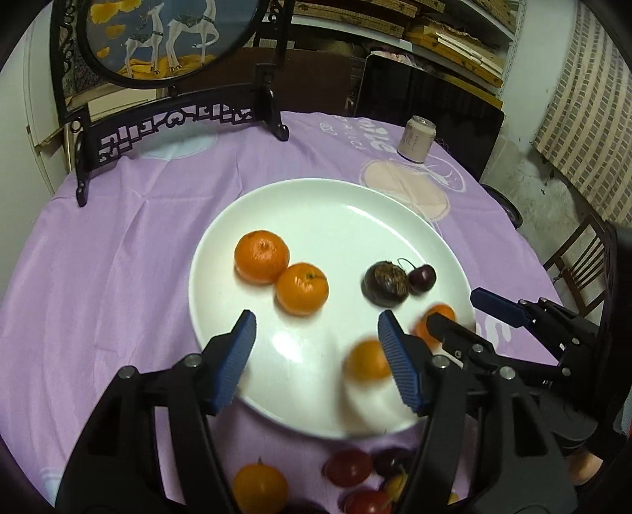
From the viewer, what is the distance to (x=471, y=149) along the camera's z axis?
1143mm

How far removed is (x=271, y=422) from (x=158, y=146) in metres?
0.45

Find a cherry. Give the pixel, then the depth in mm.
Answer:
(422, 278), 212 mm

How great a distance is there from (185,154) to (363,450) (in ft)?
1.46

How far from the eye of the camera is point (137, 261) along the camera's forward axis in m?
0.19

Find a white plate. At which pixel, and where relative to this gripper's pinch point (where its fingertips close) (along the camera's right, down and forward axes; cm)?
[316, 206], offset (0.1, -8.5, 13.9)

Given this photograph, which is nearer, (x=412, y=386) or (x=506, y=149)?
(x=412, y=386)

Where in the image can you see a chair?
[581,269]

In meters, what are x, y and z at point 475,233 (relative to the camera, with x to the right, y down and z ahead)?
(0.252, -0.027, 0.322)

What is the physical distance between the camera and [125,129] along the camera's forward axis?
0.877ft

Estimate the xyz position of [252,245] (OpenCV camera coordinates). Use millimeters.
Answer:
(-49, -4, 184)

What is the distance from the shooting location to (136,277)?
182 mm

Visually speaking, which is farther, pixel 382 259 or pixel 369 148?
pixel 369 148

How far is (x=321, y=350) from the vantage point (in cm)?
17.6

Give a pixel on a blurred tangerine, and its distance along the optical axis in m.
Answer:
(365,361), 0.147 m

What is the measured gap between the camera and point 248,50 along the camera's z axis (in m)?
0.72

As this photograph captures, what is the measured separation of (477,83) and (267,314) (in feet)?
5.41

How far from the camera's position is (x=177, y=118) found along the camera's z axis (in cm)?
32.1

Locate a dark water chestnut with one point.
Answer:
[385,284]

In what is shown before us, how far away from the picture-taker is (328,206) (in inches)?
10.75

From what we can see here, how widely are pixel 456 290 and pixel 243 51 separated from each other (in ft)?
3.60

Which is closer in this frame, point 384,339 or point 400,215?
point 384,339
